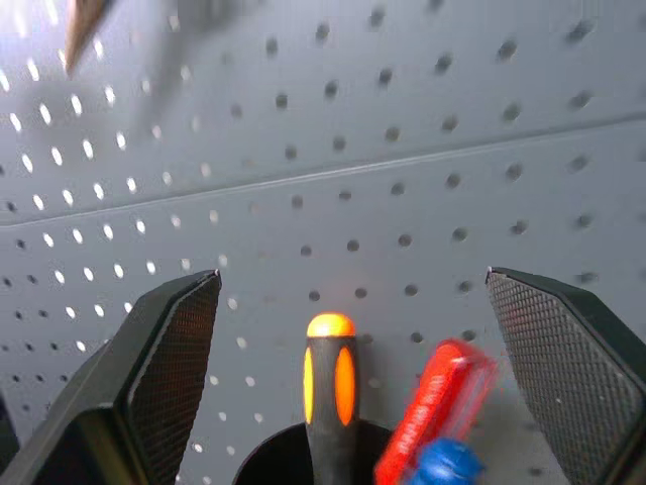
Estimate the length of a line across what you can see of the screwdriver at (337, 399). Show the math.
Physical size ≈ 2.6 cm
Edge pixels: (304, 399), (357, 399)
Apparent size = 357 − 304 = 53 px
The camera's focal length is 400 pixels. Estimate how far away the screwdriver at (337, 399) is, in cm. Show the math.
Distance from the camera = focal length × physical size ÷ apparent size = 400 × 2.6 ÷ 53 = 19.6 cm
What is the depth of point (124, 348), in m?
0.067
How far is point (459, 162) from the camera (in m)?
0.183
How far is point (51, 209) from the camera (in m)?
0.267
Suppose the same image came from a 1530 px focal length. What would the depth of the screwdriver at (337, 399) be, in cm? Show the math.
Distance from the camera = focal length × physical size ÷ apparent size = 1530 × 2.6 ÷ 53 = 75.1 cm
